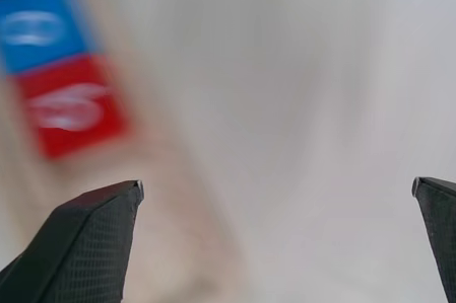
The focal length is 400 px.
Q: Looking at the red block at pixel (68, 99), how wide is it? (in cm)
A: 3.0 cm
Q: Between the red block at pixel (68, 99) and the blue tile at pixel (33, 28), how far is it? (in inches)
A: 1.3 in
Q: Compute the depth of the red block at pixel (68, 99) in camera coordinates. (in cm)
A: 14.2 cm
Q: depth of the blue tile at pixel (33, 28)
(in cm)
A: 14.7 cm
